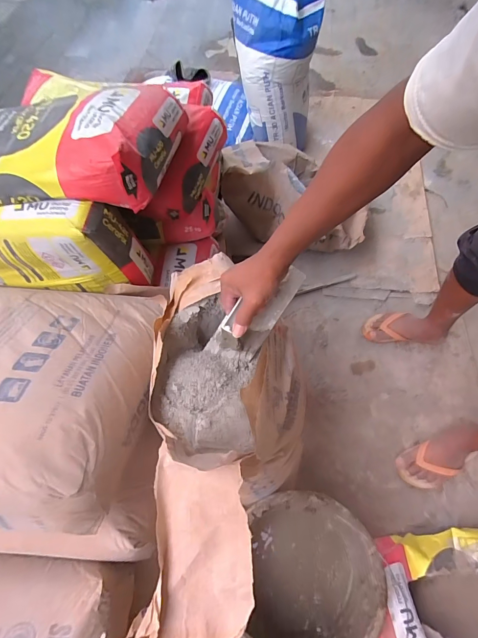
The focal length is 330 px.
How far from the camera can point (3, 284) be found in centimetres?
62.7

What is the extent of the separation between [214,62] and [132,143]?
5.641 feet

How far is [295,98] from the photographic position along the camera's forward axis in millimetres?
1179

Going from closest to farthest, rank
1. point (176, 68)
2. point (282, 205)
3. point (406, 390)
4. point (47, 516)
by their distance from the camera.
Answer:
point (47, 516)
point (406, 390)
point (282, 205)
point (176, 68)

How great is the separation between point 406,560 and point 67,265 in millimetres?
876

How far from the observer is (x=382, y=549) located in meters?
0.707

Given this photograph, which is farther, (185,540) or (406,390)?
(406,390)

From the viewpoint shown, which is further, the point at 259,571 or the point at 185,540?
the point at 259,571

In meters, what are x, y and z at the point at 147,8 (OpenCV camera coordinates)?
(-0.569, -2.010, 2.129)

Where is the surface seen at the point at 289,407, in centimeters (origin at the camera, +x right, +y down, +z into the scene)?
(9.5, 15.2, 57.3)

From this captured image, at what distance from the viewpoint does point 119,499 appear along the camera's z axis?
20.12 inches

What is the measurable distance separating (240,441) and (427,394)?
712 mm

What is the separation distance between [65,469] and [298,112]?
4.477ft

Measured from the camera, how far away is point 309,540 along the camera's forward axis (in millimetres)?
718

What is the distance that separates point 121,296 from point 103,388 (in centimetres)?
20.7

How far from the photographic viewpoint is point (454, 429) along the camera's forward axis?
2.673ft

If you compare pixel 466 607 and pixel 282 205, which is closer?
pixel 466 607

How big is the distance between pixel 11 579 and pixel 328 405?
0.716 meters

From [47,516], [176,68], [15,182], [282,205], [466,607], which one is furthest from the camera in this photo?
[176,68]

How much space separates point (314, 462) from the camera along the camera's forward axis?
34.35 inches

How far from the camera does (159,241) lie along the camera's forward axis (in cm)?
75.7

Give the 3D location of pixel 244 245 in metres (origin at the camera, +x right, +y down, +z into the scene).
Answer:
(0.032, -0.251, 1.116)

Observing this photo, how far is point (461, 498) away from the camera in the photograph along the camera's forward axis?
781mm
